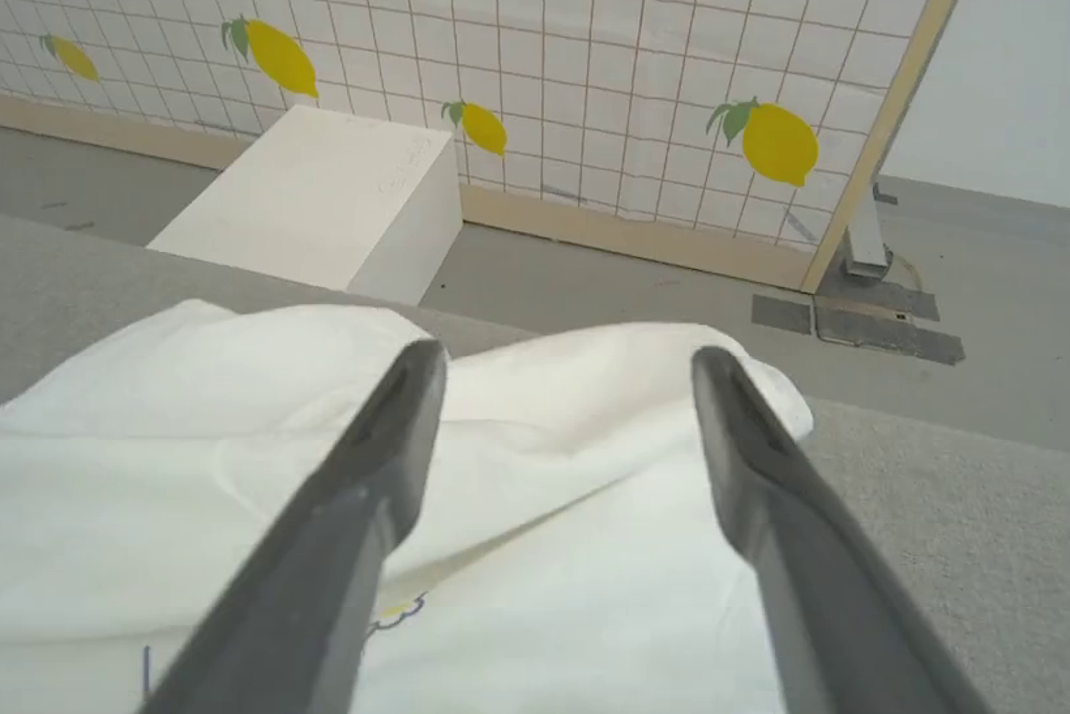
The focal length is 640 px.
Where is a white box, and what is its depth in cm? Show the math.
Location: (324, 201)
Opposite edges: (220, 176), (462, 225)
Apparent size = √((462 - 220)² + (225 - 176)²) = 247 px
Physical size ≈ 29.2 cm
Distance = focal length × physical size / apparent size = 640 × 29.2 / 247 = 75.7 cm
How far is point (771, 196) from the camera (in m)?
0.729
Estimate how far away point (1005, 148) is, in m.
0.804
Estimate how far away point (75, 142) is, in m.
1.022
